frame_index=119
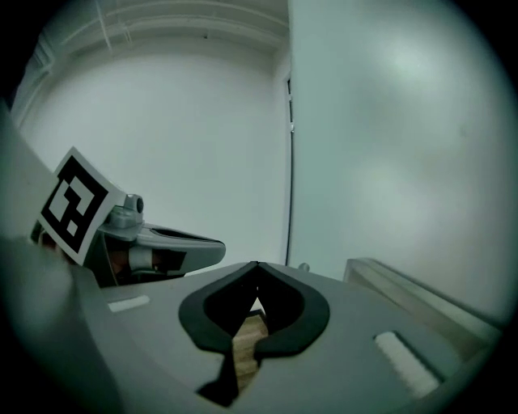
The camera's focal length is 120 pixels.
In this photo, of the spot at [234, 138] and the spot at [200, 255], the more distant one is the spot at [234, 138].
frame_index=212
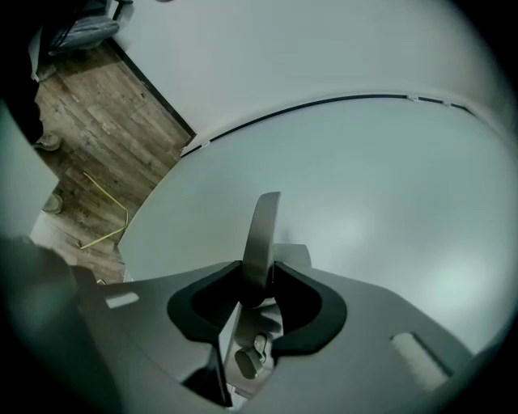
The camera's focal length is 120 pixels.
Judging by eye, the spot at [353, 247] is 17 centimetres from the camera.
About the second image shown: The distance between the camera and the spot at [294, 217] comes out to 25 centimetres.
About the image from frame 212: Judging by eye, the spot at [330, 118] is 37 centimetres from the camera.
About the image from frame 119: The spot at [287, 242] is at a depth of 74 centimetres.
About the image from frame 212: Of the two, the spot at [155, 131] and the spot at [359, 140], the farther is the spot at [155, 131].
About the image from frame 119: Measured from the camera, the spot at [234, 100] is 79 centimetres away.
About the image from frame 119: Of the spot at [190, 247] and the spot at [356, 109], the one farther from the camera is the spot at [356, 109].
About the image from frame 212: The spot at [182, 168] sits 70 centimetres from the camera.
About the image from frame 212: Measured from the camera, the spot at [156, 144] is 69 centimetres away.
